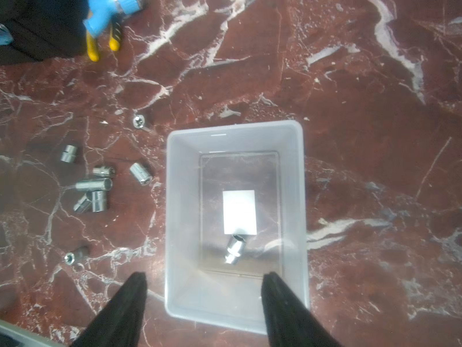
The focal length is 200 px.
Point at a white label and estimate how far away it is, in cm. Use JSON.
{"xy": [239, 200], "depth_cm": 22.1}
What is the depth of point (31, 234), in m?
0.308
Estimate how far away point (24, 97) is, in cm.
33.7
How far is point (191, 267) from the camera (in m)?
0.209
